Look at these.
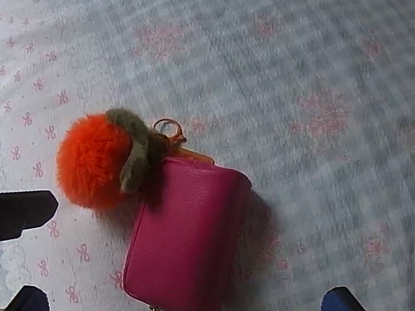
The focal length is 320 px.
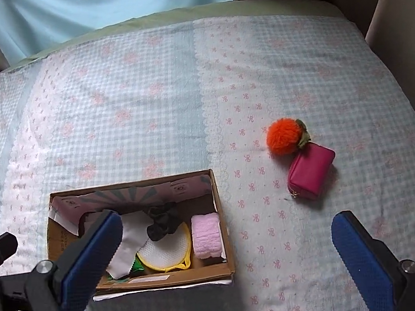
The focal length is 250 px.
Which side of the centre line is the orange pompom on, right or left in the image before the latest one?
left
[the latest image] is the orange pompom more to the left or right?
right
